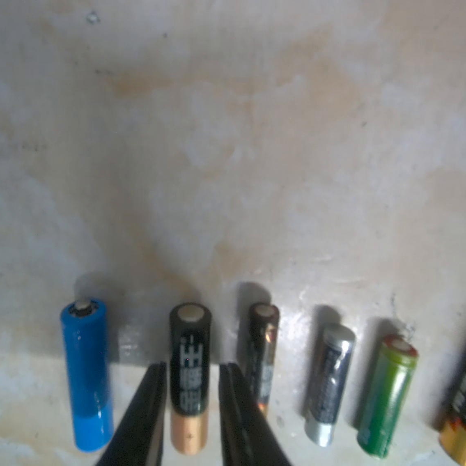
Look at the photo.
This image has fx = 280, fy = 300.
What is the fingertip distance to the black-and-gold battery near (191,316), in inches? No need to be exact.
~1 in

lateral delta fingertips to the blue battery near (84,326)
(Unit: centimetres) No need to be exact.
left 4 cm

